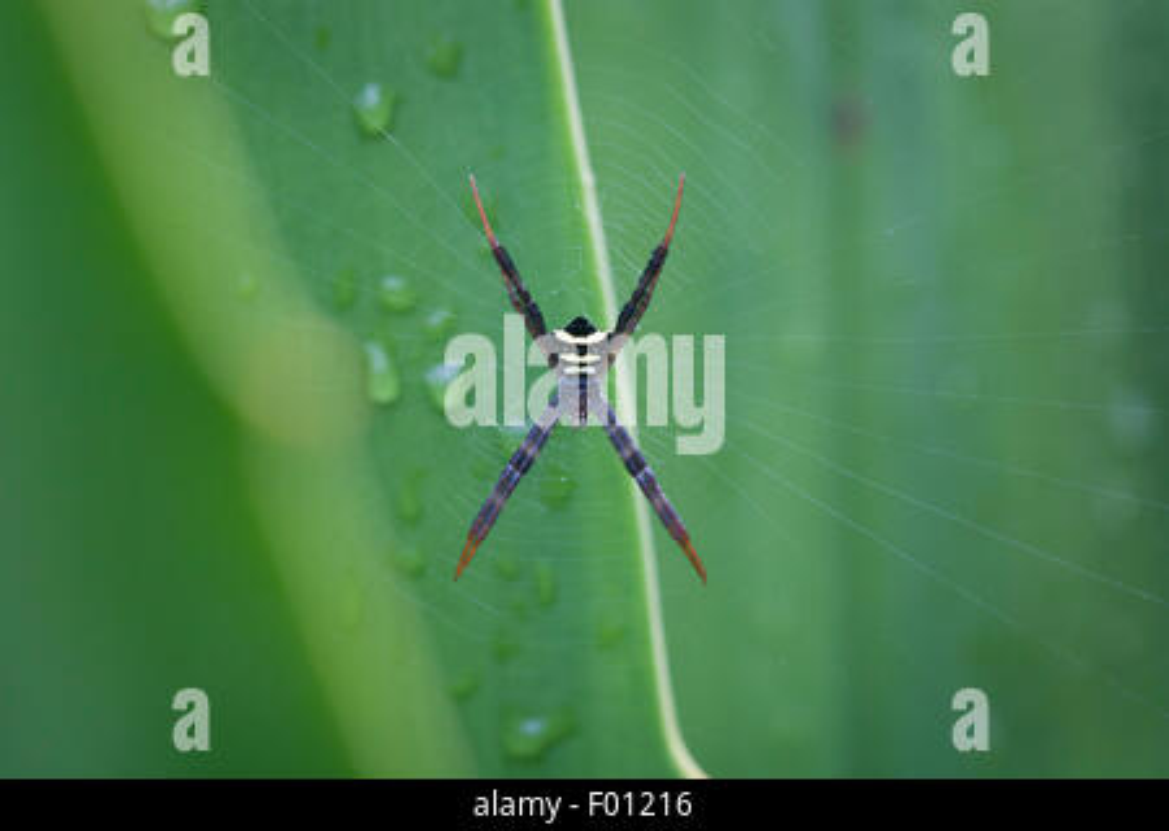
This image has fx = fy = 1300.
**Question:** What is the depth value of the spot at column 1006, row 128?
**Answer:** 11.1 centimeters

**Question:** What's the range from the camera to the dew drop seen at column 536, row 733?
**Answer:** 10.3 centimeters

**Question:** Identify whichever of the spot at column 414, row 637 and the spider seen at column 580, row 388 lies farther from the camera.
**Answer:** the spider seen at column 580, row 388

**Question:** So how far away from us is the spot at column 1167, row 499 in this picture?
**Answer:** 11.1 centimeters

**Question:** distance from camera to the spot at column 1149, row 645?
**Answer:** 11.2 centimeters

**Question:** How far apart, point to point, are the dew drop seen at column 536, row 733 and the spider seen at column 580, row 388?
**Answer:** 4.0 centimeters

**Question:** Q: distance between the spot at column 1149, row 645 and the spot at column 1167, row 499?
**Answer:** 1.3 centimeters

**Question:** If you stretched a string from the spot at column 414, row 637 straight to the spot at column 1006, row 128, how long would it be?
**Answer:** 6.6 centimeters

